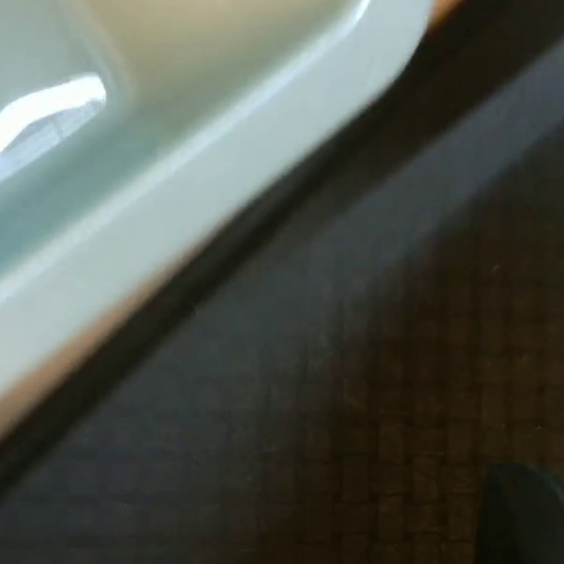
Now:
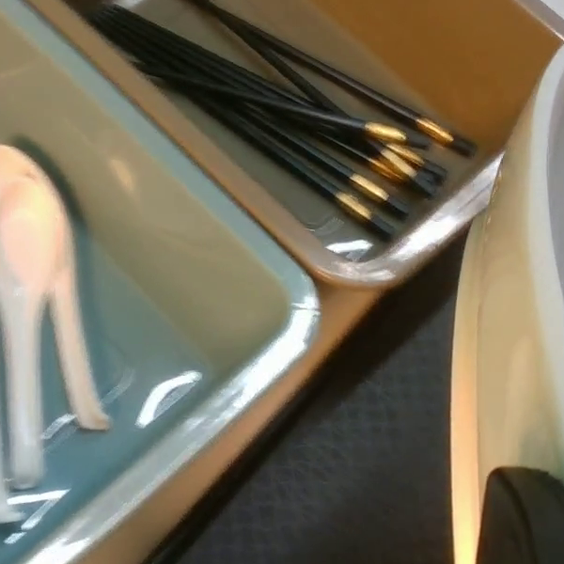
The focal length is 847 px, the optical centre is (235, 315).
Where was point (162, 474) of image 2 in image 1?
out of view
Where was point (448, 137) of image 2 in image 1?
out of view
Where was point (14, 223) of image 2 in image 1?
out of view
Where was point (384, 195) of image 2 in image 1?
out of view
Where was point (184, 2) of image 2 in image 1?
out of view
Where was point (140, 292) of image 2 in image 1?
out of view
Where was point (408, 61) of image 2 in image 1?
out of view
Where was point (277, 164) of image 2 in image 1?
out of view
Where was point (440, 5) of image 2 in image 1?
out of view
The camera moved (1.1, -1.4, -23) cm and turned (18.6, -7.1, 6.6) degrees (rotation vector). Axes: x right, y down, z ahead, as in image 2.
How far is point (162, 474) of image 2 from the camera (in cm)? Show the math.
Same point in image 1: out of view, so can't triangulate
Depth ≈ 34.2 cm
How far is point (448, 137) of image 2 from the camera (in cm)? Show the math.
Same point in image 1: out of view, so can't triangulate
Depth ≈ 54.6 cm
